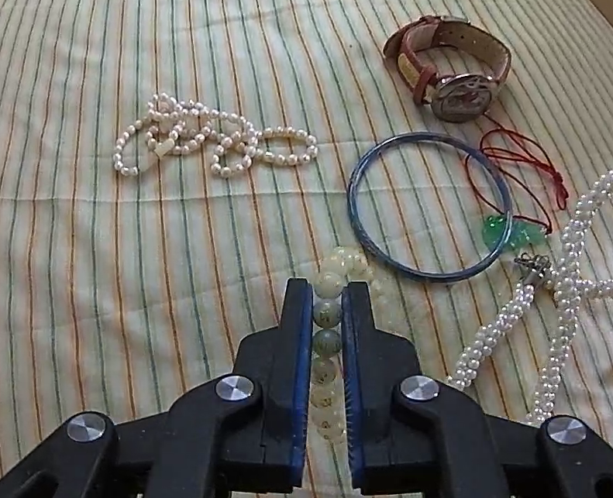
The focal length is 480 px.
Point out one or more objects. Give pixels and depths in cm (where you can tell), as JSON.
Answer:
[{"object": "striped cloth", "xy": [12, 227], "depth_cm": 16.9}, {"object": "small pearl string", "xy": [214, 138]}, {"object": "green pendant", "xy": [516, 231], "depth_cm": 18.8}, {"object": "pale bead bracelet", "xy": [328, 344]}]

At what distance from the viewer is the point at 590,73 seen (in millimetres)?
236

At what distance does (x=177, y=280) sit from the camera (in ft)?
0.56

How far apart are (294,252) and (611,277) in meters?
0.14

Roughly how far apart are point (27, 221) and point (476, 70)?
0.747 ft

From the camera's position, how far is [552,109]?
21.9cm

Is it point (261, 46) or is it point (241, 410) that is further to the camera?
point (261, 46)

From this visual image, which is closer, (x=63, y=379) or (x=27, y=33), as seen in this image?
(x=63, y=379)

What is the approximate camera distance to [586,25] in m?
0.26

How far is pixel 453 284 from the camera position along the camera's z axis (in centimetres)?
17.8

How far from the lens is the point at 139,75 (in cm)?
20.6

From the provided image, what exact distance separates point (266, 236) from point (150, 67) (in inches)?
4.13

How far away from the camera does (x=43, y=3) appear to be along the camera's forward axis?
222mm

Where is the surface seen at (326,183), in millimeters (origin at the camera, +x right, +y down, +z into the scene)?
(8, -27, 192)

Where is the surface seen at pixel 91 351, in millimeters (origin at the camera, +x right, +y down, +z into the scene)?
(-76, 39, 156)

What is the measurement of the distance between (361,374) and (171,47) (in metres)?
0.19

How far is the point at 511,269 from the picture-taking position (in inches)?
7.22
